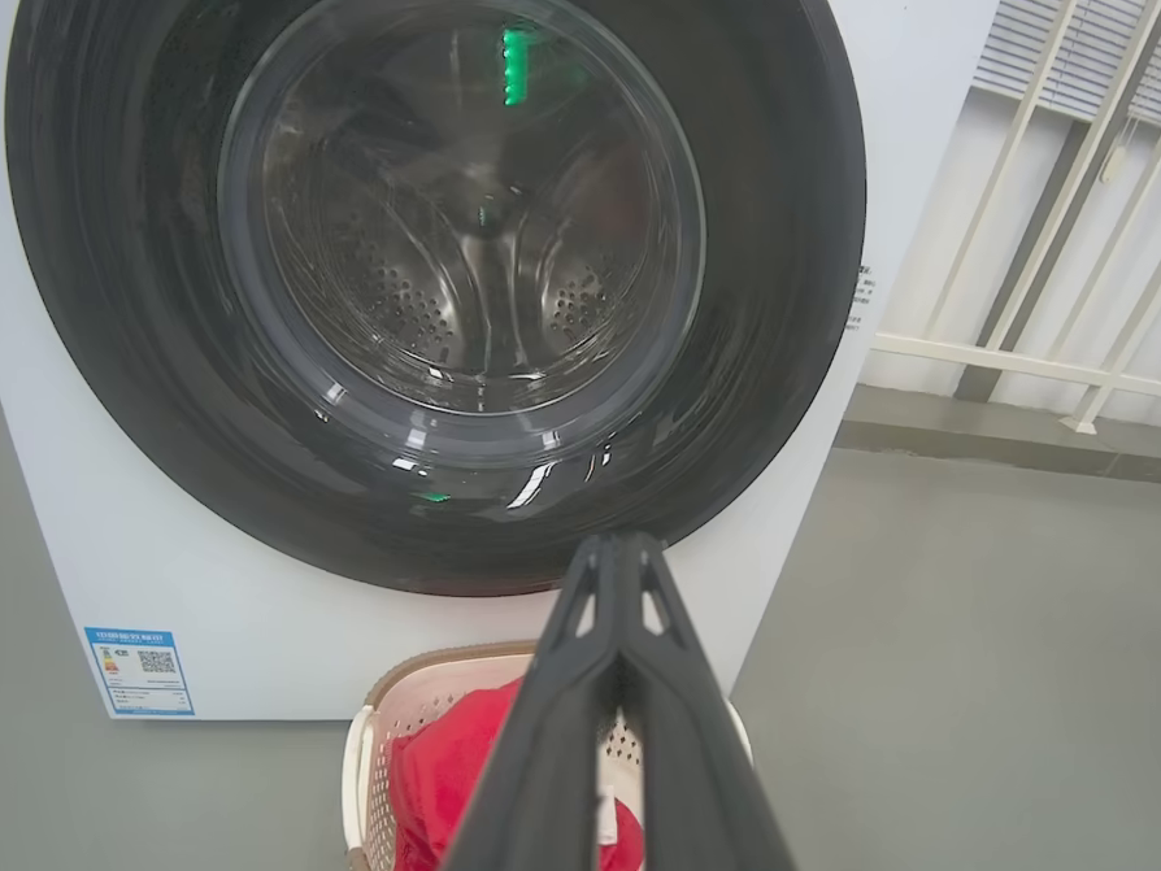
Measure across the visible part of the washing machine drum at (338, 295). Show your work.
Physical size: about 47.1 cm
Endpoints: (42, 295), (852, 295)
Size in pixels = 852 - 42 = 810 px
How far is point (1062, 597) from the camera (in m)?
1.033
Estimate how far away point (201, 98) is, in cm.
32.2
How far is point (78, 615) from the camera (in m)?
0.479
